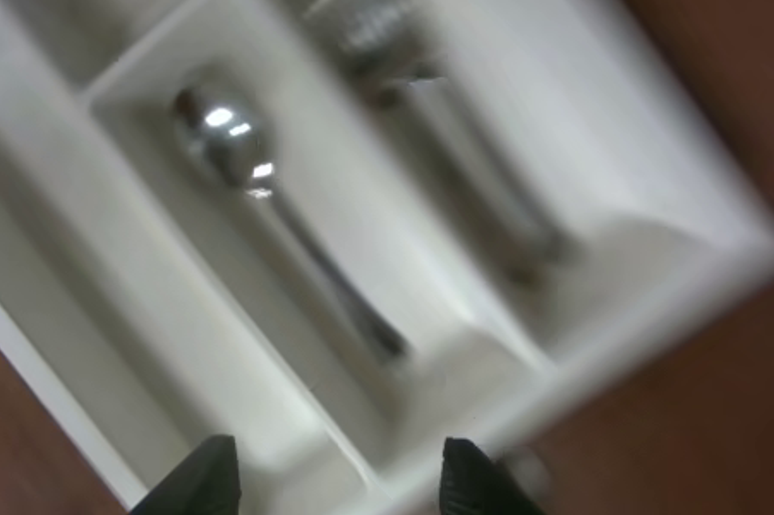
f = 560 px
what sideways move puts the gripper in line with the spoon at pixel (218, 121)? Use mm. For the spoon at pixel (218, 121): 68 millimeters left.
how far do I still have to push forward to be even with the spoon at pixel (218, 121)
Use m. I'd say 0.255 meters.
